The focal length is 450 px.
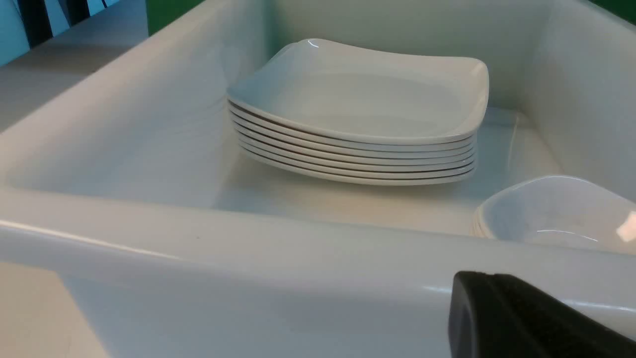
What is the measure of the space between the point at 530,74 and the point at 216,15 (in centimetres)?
40.1

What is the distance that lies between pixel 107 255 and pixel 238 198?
258mm

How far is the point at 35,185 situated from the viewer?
0.203 m

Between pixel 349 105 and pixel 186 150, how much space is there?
7.42 inches

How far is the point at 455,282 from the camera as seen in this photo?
115 millimetres

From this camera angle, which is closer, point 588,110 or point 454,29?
point 588,110

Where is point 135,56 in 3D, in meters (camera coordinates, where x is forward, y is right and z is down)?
(0.306, -0.124, -0.087)

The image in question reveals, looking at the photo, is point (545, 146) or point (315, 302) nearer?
point (315, 302)

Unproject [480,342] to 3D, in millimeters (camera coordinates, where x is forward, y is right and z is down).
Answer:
(85, 30, 30)

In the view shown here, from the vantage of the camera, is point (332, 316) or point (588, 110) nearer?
point (332, 316)

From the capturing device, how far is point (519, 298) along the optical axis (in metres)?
0.099

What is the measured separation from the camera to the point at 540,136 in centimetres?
53.6

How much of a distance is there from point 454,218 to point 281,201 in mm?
157

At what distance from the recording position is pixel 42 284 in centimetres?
32.9

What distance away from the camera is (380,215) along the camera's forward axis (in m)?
0.403

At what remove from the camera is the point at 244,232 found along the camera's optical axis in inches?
6.38

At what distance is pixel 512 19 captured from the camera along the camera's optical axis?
0.552 metres

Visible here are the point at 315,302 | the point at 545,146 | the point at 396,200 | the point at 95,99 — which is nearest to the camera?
the point at 315,302

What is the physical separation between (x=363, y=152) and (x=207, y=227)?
9.24 inches

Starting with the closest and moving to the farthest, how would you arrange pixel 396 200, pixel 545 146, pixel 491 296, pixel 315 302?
pixel 491 296, pixel 315 302, pixel 396 200, pixel 545 146

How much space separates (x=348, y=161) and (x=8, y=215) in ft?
0.882

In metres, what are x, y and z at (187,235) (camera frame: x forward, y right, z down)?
(0.160, -0.047, 0.018)

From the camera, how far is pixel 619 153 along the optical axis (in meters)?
0.387
